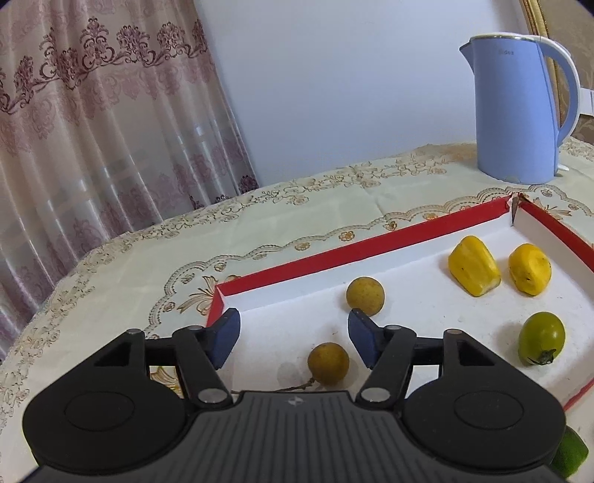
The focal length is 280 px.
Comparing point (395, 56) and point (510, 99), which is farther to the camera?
point (395, 56)

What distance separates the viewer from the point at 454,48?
67.5 cm

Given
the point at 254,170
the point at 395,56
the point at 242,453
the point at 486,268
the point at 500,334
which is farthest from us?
the point at 254,170

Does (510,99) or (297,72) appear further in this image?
(297,72)

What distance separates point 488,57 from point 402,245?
32.2 cm

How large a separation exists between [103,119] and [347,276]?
0.894 meters

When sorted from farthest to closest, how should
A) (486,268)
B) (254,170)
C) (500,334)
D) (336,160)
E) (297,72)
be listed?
(254,170) > (336,160) > (297,72) > (486,268) > (500,334)

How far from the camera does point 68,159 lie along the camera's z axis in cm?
57.6

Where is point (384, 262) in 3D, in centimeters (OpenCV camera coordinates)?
(7.8, 1.4, 23.6)

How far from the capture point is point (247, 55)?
0.941 meters

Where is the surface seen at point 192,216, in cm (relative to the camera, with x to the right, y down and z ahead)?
(-20.6, -6.1, 53.1)

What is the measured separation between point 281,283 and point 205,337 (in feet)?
0.473

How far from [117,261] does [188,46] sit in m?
1.009

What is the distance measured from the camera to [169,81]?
87.8 cm

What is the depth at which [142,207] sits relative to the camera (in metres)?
0.836

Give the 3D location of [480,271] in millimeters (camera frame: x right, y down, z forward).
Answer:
(139, 18, 175)

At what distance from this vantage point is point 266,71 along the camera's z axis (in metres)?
0.964

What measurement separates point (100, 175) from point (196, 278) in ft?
2.263

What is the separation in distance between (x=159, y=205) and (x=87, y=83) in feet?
1.709

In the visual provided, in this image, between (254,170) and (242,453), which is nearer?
(242,453)

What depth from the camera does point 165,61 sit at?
2.740ft

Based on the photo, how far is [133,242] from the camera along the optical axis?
510 mm

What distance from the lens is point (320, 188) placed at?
1.503 feet
